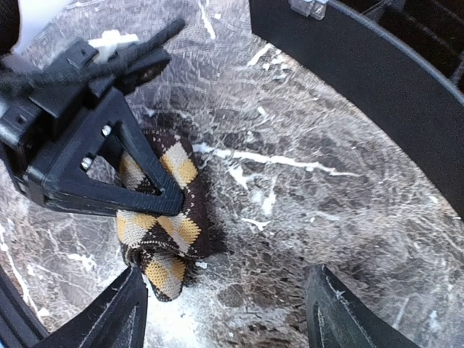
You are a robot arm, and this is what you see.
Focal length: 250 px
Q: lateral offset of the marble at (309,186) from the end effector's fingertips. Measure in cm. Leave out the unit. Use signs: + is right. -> 5.8
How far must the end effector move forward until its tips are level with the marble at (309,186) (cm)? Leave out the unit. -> 8.2
